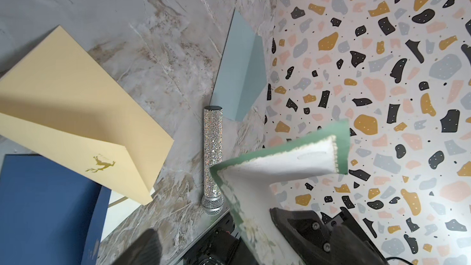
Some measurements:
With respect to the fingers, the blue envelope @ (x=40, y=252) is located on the left.
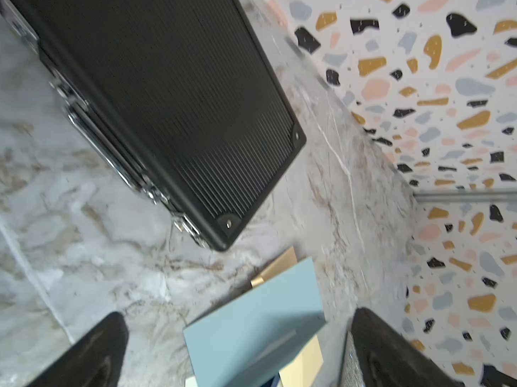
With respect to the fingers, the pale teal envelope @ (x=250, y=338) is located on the right.
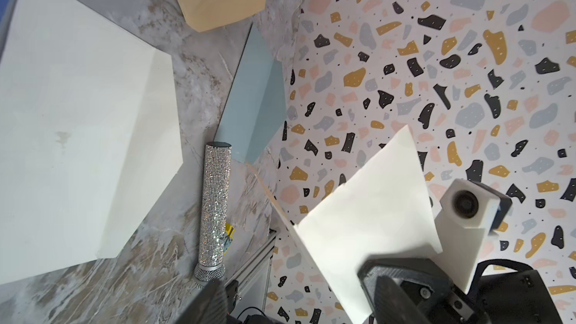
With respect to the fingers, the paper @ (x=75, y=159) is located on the left.
